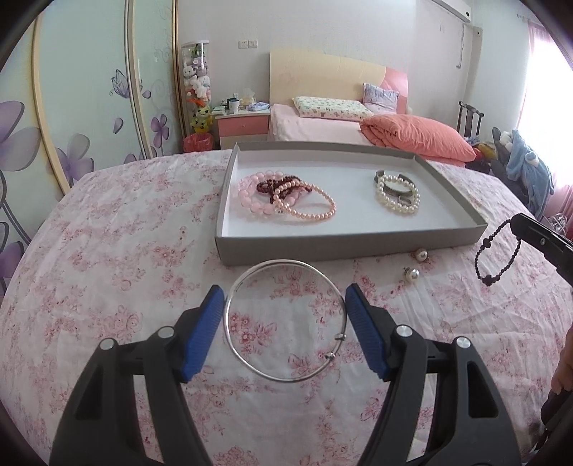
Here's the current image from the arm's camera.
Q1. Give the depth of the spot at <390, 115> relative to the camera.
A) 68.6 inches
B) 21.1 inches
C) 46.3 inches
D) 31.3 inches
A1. C) 46.3 inches

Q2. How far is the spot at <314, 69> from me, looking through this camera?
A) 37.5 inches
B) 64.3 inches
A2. B) 64.3 inches

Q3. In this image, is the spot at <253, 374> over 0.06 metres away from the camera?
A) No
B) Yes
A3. B) Yes

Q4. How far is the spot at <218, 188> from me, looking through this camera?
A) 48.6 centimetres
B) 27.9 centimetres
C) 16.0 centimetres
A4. B) 27.9 centimetres

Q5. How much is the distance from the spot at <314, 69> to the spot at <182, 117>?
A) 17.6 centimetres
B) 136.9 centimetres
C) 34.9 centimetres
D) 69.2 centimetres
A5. B) 136.9 centimetres

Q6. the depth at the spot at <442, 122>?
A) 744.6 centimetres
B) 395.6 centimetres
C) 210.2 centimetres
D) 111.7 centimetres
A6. C) 210.2 centimetres

